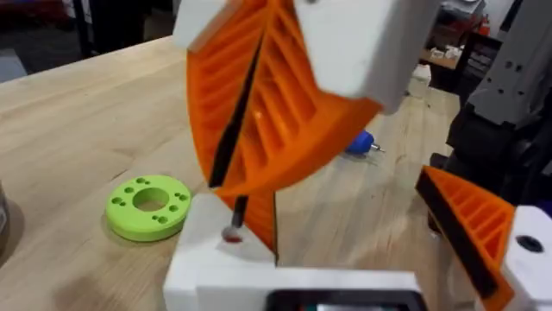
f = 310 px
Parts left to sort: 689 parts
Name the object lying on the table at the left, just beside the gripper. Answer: A green disc with holes in it
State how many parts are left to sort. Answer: 689 parts
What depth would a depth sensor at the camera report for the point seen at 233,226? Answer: The z-distance from the camera to the point seen at 233,226 is 12.8 centimetres.
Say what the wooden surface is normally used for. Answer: Working on or putting things on
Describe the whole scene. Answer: Orange ribbed gripper fingers with white mounts reach over a light wooden tabletop. A round green part with holes lies on the left, and something blue with a metal tip is partly hidden behind the fingers. Dark equipment and clutter fill the background on the right.
